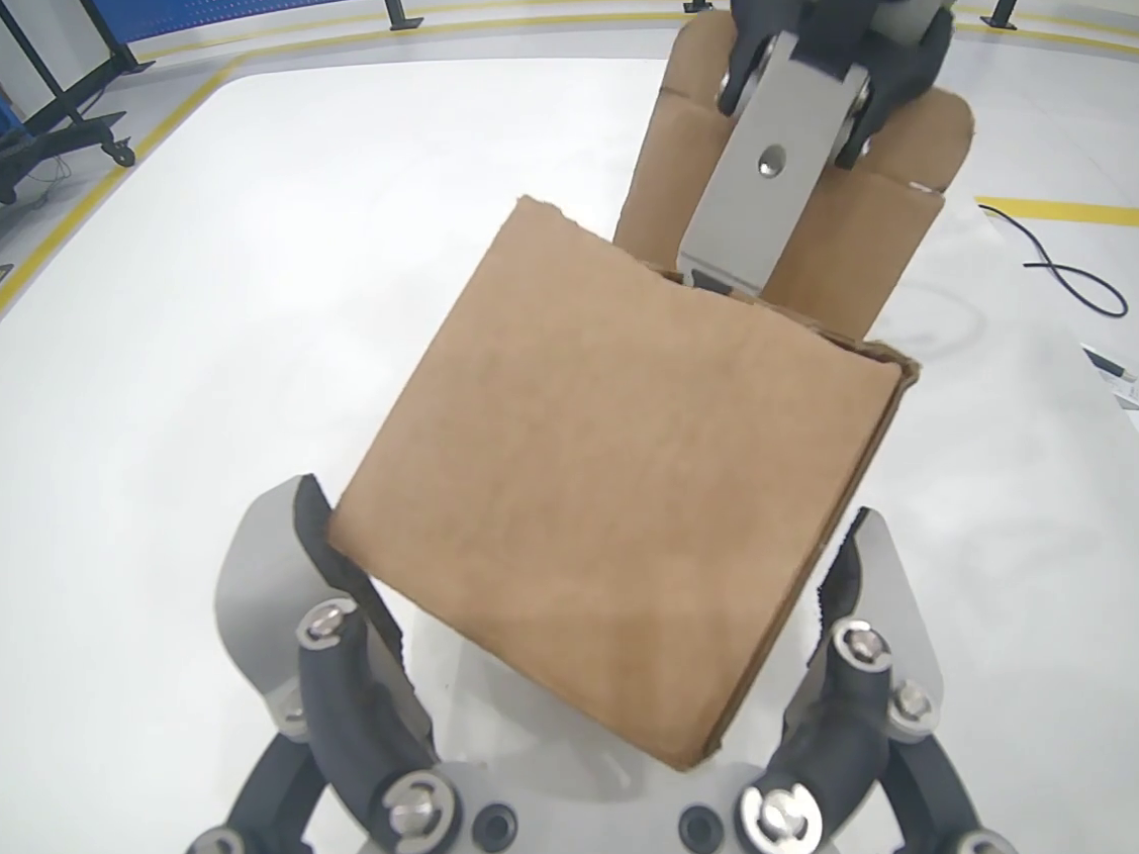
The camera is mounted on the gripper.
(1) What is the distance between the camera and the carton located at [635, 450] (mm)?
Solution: 95 millimeters.
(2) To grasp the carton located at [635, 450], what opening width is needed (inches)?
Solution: 3.5 inches.
